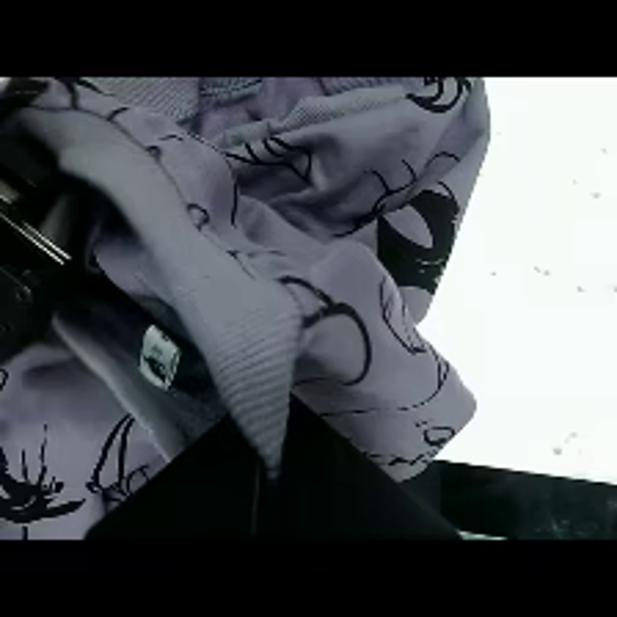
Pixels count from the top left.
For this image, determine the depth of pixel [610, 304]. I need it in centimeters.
~31.9 centimeters
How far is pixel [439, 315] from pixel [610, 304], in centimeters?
~8.3 centimeters
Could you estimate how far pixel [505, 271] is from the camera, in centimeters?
~32.7 centimeters
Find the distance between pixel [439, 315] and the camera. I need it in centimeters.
~33.8 centimeters
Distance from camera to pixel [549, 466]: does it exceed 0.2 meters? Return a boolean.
true
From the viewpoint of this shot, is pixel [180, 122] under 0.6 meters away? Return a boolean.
true
